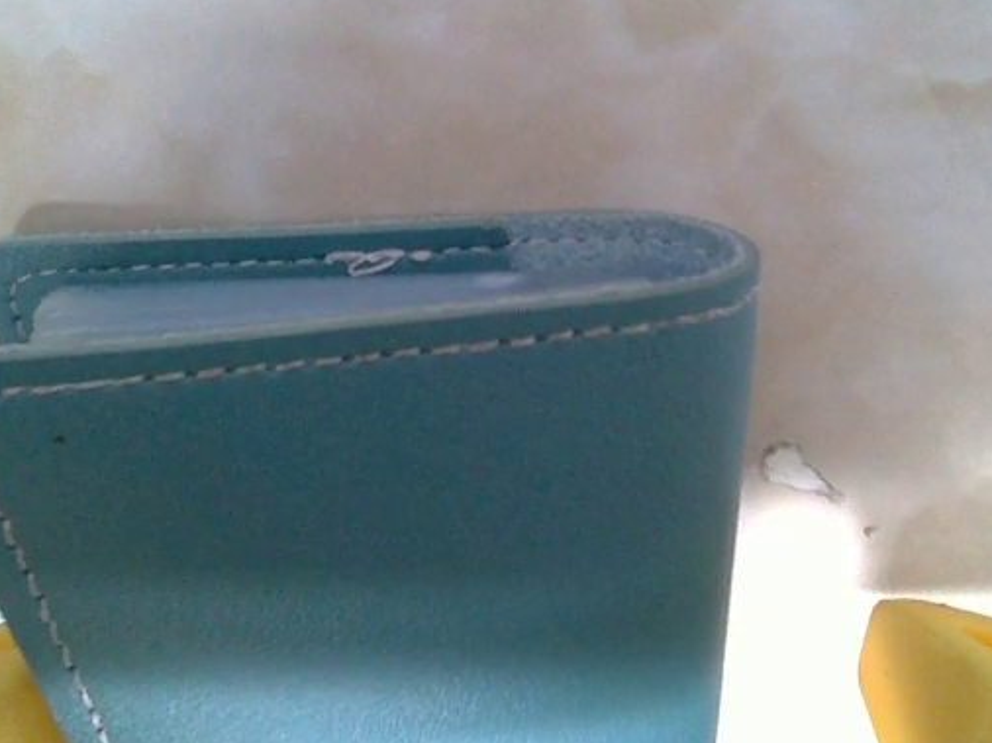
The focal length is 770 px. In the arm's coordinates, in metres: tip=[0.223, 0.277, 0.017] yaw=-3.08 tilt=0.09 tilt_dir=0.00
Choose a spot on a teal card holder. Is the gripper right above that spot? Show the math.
Teal card holder: pixel (361, 518)
Where the gripper would land: (501, 638)
Gap right in the image ≈ -0.011 m
Gap up in the image ≈ 0.031 m
Image right, in the arm's axes = (cos(yaw), sin(yaw)) = (cos(-3.08), sin(-3.08)) = (-0.998, -0.062)
Image up, in the arm's axes = (-sin(yaw), cos(yaw)) = (0.062, -0.998)
Move = gap right × image right + gap up × image up = -0.011 × (-0.998, -0.062) + 0.031 × (0.062, -0.998) = (0.013, -0.030) m
Goal = tip + move = (0.223, 0.277) + (0.013, -0.030) = (0.236, 0.247) m
Distance to move = √(0.013² + (-0.030)²) = 0.033 m
Lined up (within 0.02 m)? 0.033 ≥ 0.02, so no
